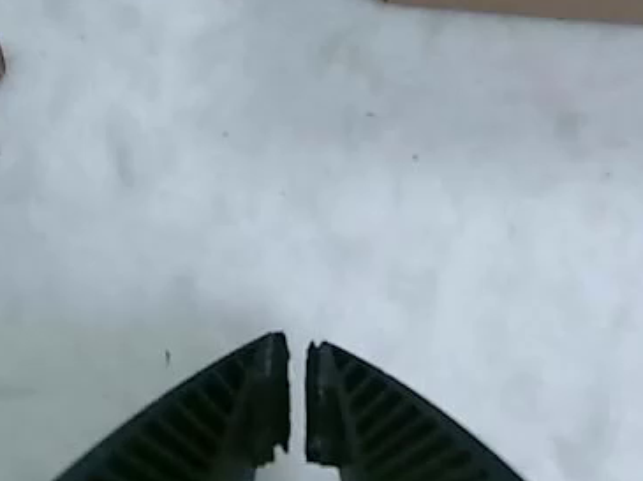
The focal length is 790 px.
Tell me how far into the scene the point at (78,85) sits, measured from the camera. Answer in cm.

17.3cm

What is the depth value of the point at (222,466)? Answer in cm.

10.4cm

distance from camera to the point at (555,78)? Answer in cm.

18.3cm

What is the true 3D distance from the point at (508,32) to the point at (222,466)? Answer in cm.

12.5cm

